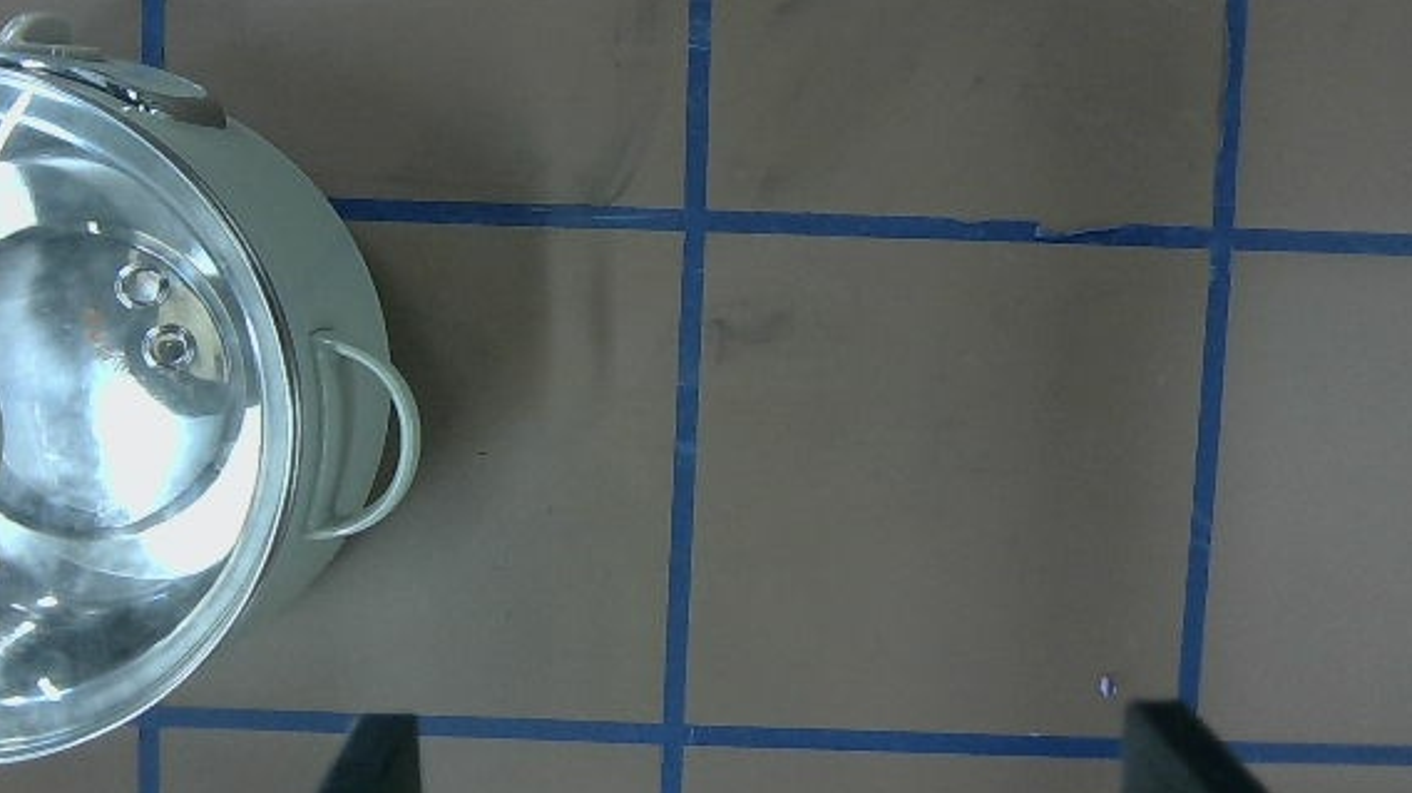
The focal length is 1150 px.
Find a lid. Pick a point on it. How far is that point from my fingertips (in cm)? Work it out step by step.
Where the fingertips would meet: at (764, 730), depth ≈ 16.0 cm
Lid: at (60, 262), depth ≈ 46.3 cm
Forward = object depth - fingertip depth = 46.3 - 16.0 = 30.3 cm
Right of the fingertips ≈ -26.3 cm
Down from the fingertips ≈ -7.5 cm
Total distance = √(forward² + right² + down²) = √(30.3² + (-26.3)² + (-7.5)²) = 40.8 cm
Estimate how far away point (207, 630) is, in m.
0.388
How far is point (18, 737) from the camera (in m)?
0.396
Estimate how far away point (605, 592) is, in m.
0.529
